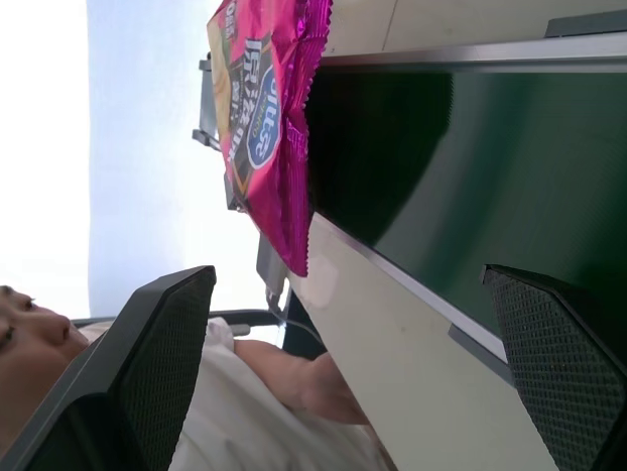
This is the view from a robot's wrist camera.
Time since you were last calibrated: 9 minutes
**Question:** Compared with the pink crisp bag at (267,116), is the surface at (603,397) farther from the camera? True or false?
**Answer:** false

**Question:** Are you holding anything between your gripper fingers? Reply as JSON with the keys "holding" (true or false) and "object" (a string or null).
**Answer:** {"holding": false, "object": null}

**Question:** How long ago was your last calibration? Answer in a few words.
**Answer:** 9 minutes ago

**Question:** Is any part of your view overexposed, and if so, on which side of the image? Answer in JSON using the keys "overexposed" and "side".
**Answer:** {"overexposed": true, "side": "left"}

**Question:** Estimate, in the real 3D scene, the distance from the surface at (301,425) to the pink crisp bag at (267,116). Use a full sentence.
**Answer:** The actual distance between the surface at (301,425) and the pink crisp bag at (267,116) is close to 51.0 centimeters.

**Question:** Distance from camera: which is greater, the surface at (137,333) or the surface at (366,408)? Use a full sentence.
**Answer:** Between the surface at (137,333) and the surface at (366,408), the greater distance from the camera belongs to the surface at (366,408).

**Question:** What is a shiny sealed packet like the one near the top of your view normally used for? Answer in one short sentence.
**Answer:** It is normally used to hold snack food and keep it fresh.

